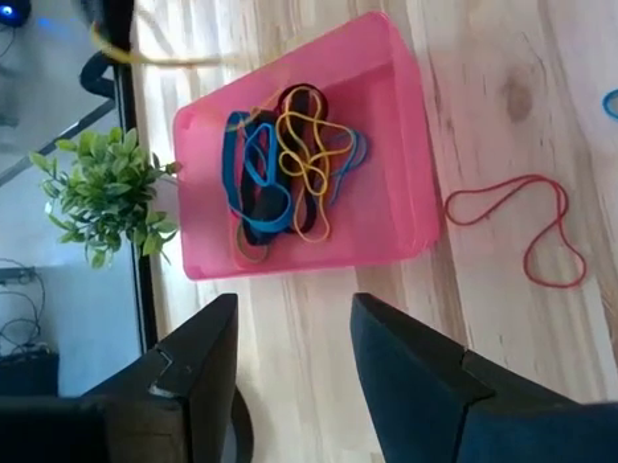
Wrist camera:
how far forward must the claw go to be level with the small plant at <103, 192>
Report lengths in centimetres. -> 33.1 cm
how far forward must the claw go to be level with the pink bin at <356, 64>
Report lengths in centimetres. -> 31.5 cm
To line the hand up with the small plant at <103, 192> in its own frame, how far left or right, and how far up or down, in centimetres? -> 17.5 cm left, then 4.7 cm down
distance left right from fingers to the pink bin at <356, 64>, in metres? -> 0.071 m right
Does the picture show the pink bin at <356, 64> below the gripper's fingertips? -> no
